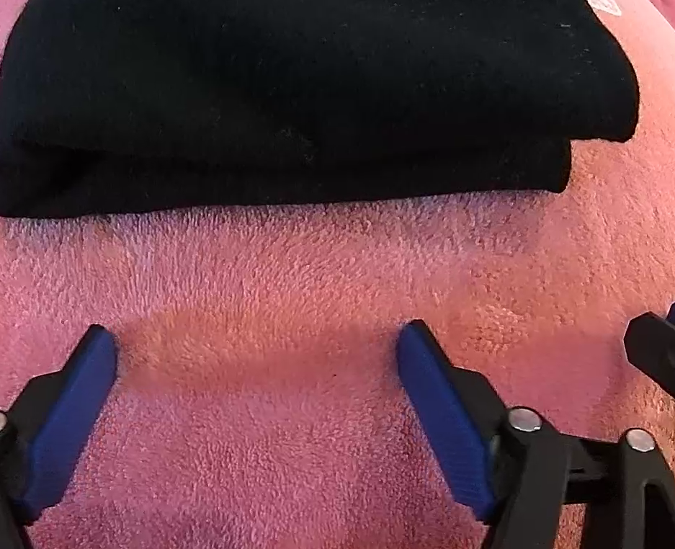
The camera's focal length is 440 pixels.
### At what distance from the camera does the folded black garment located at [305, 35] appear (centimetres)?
Depth: 9.5 centimetres.

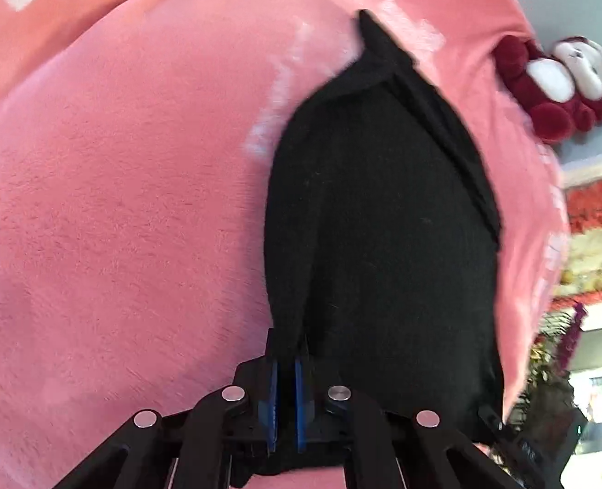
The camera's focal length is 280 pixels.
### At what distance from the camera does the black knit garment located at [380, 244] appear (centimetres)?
Depth: 17.3 centimetres.

